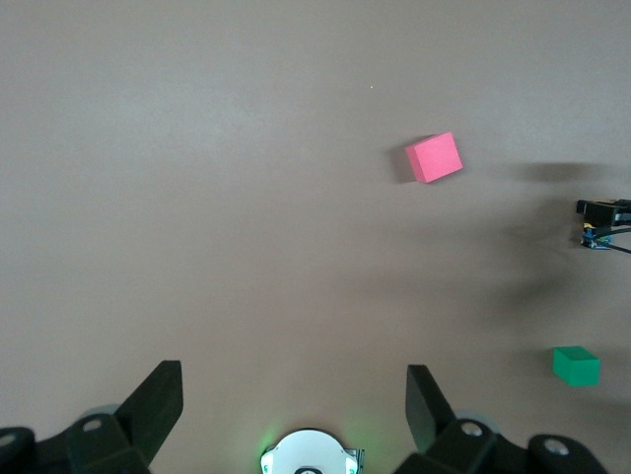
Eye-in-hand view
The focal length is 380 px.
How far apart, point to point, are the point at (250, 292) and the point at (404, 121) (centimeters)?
39.5
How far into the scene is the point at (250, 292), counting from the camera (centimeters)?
68.6
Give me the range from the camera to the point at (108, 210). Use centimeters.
65.9
